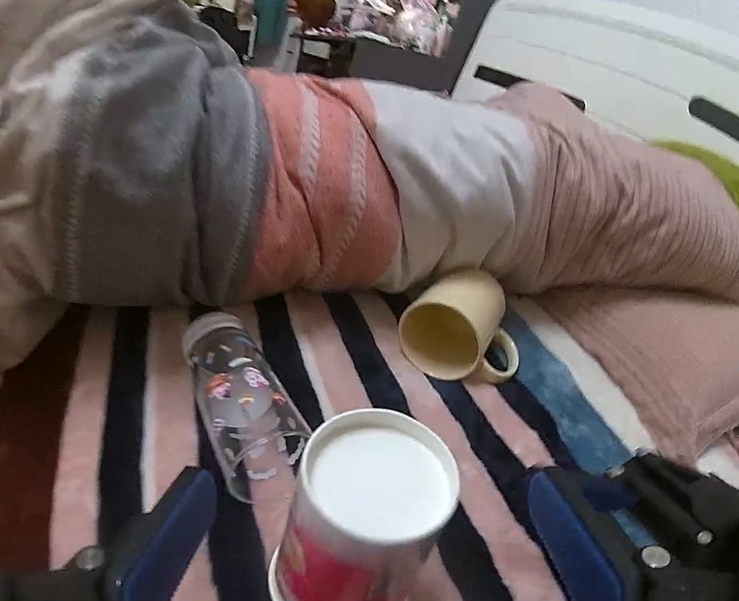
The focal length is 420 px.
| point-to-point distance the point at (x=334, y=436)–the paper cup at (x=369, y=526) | 39 mm |
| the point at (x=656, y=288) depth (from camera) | 433 mm |
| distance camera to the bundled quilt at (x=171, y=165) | 249 mm |
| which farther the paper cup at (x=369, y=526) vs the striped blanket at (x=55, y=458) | the striped blanket |
